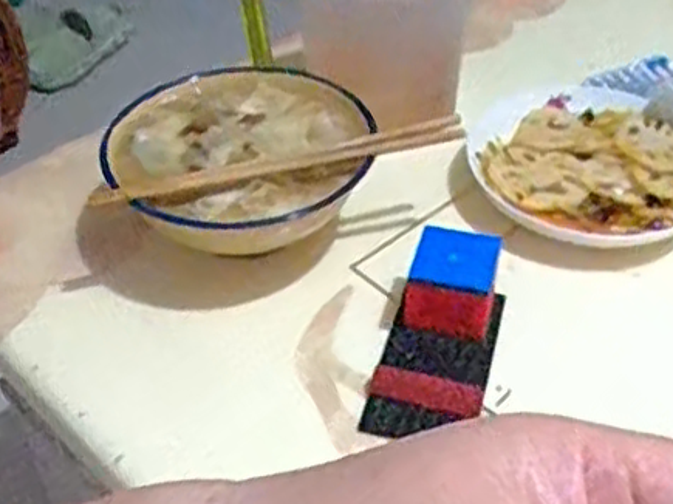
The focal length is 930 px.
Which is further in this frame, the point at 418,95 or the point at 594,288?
the point at 418,95

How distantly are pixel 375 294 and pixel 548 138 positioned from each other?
17.8cm

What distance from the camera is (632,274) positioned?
60.3cm

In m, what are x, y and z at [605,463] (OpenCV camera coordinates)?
(0.060, 0.047, 0.208)

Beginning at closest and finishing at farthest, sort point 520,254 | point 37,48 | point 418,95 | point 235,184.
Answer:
1. point 235,184
2. point 520,254
3. point 418,95
4. point 37,48

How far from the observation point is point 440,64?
0.68 meters

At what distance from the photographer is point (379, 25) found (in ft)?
2.15

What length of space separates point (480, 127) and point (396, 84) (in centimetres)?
6.9

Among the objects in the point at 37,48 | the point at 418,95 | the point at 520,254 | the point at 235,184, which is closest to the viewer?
the point at 235,184

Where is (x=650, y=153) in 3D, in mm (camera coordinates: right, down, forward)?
(211, -66, 627)

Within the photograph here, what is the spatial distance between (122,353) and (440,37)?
1.026 feet

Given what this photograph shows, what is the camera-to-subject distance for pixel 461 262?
0.54 meters

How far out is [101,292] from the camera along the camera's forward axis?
0.59 meters

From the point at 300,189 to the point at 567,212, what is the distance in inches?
7.21

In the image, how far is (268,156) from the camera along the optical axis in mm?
570

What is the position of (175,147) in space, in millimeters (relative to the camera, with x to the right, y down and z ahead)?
(-102, -66, 582)

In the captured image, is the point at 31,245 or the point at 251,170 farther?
the point at 31,245

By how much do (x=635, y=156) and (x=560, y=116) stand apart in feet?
0.25

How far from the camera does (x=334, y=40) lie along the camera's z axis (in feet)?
2.16

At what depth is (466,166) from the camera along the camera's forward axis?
2.131 feet

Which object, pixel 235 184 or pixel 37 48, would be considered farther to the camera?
pixel 37 48

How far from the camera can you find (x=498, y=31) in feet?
2.66

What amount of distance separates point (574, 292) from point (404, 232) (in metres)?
0.12
